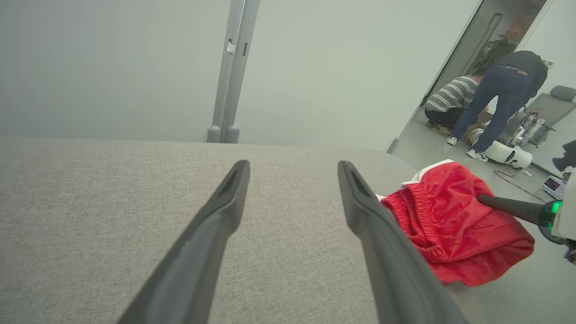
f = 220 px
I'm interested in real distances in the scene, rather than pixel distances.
spatial distance point (498, 111) to point (356, 270):
2660 millimeters.
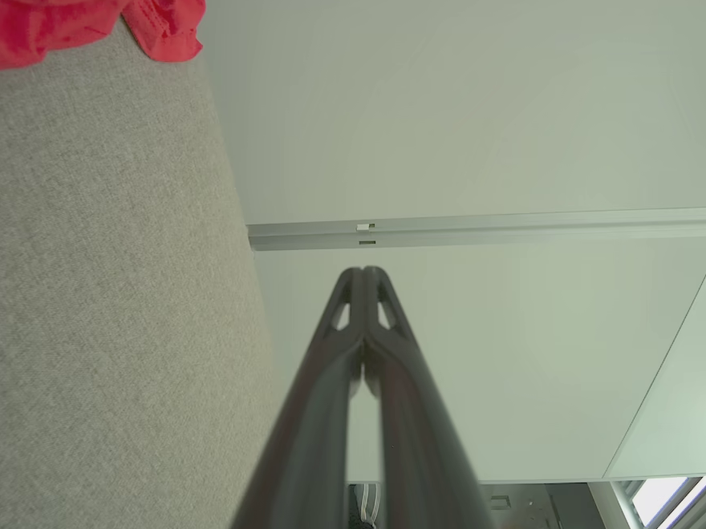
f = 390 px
spatial distance point (496, 53) to point (87, 196):
598 millimeters.
